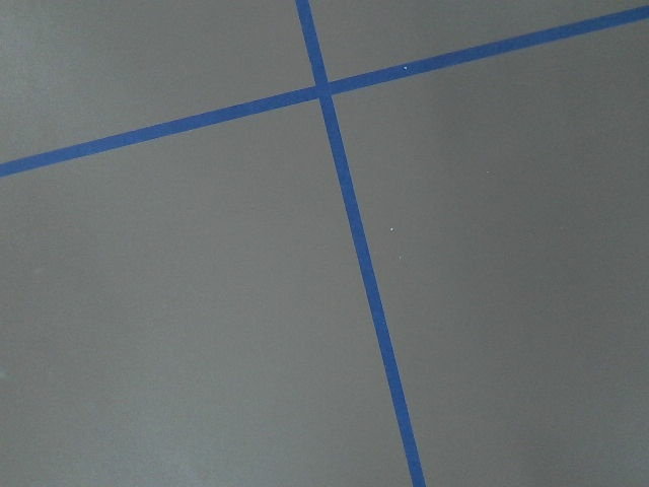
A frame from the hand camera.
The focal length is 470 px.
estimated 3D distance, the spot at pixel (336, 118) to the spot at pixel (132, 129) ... 16 cm
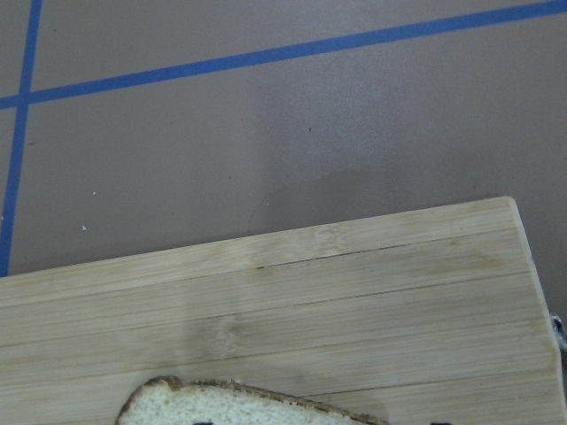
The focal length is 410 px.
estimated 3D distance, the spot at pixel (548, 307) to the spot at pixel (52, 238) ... 31 cm
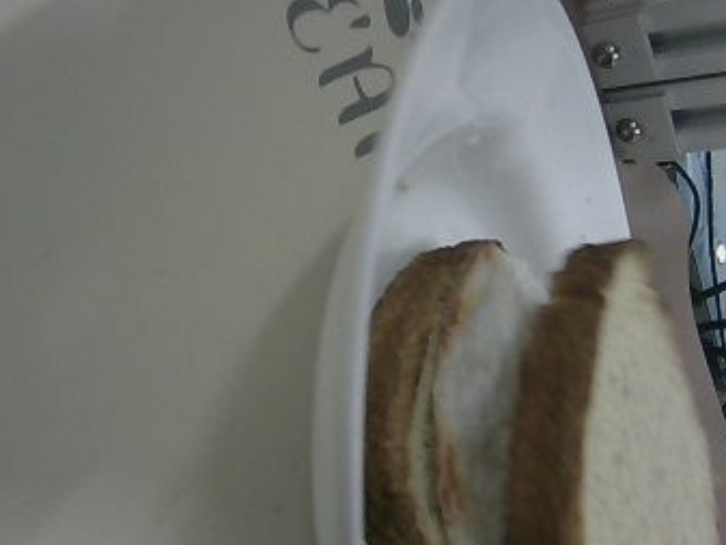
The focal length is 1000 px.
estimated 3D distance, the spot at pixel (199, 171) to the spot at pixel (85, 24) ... 4 cm
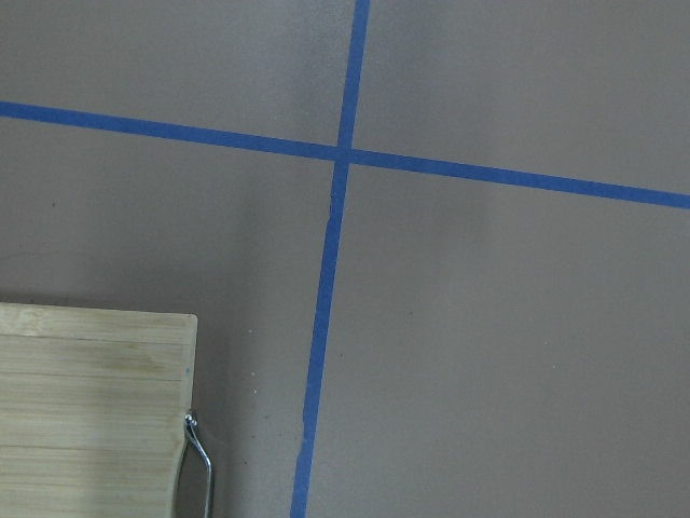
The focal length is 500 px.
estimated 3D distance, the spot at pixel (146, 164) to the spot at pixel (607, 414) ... 37 cm
